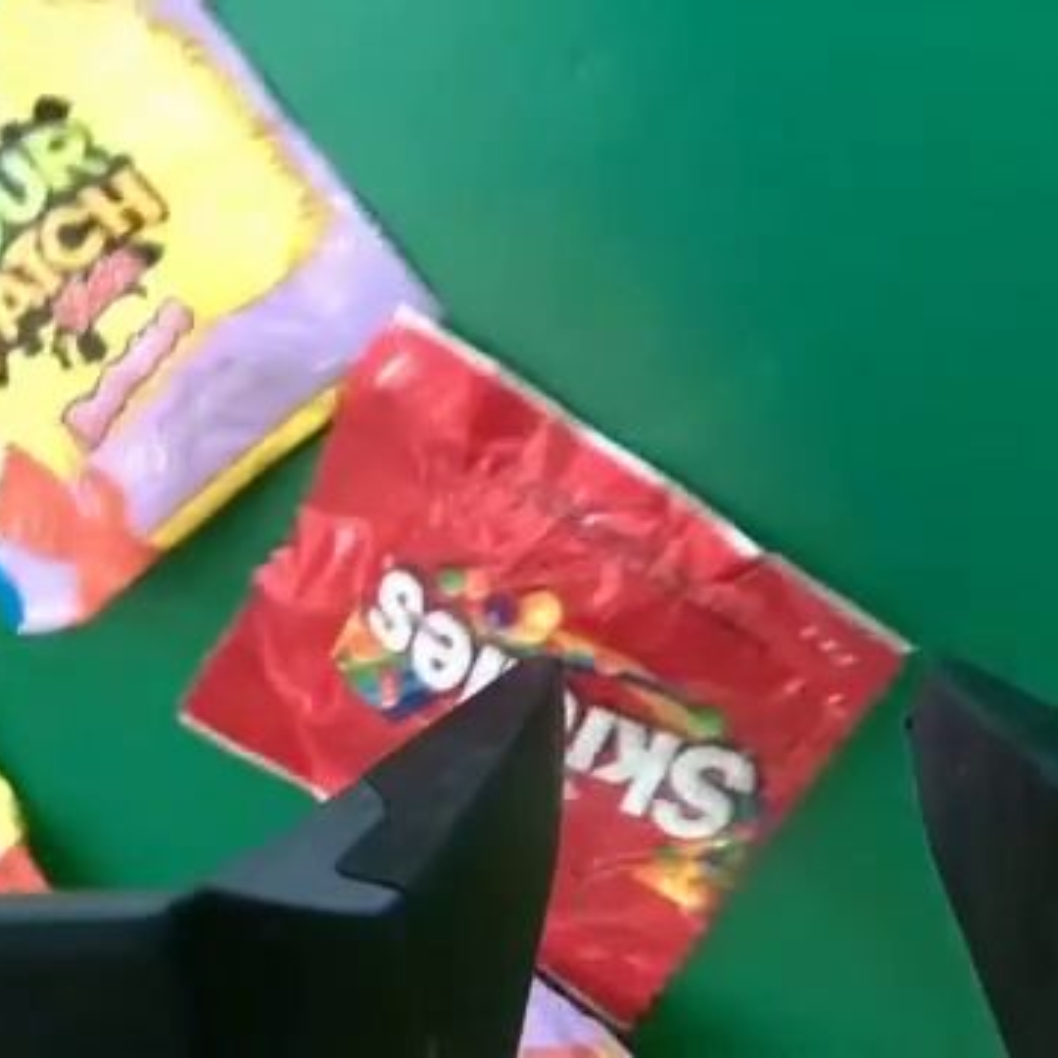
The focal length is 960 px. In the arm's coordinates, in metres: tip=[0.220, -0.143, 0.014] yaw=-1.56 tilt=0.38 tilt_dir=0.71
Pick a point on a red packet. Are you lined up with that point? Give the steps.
Red packet: at (539, 536)
Going straight down, the gripper lands at: (773, 664)
Error right in the image ~ -0.032 m
Error up in the image ~ 0.017 m
Image right, in the arm's axes = (cos(yaw), sin(yaw)) = (cos(-1.56), sin(-1.56)) = (0.011, -1.000)
Image up, in the arm's axes = (-sin(yaw), cos(yaw)) = (1.000, 0.011)
Move = error right * image right + error up * image up = -0.032 * (0.011, -1.000) + 0.017 * (1.000, 0.011) = (0.017, 0.032) m
Target = tip + move = (0.220, -0.143) + (0.017, 0.032) = (0.237, -0.111) m
Distance to move = sqrt(0.017**2 + 0.032**2) = 0.036 m
Lined up (within 0.02 m)? 0.036 >= 0.02, so no
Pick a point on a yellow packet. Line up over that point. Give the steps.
Yellow packet: at (27, 265)
Going straight down, the gripper lands at: (773, 664)
Error right in the image ~ -0.107 m
Error up in the image ~ 0.055 m
Image right, in the arm's axes = (cos(yaw), sin(yaw)) = (cos(-1.56), sin(-1.56)) = (0.011, -1.000)
Image up, in the arm's axes = (-sin(yaw), cos(yaw)) = (1.000, 0.011)
Move = error right * image right + error up * image up = -0.107 * (0.011, -1.000) + 0.055 * (1.000, 0.011) = (0.054, 0.108) m
Target = tip + move = (0.220, -0.143) + (0.054, 0.108) = (0.274, -0.035) m
Distance to move = sqrt(0.054**2 + 0.108**2) = 0.121 m
Already lined up (within 0.02 m)? 0.121 >= 0.02, so no
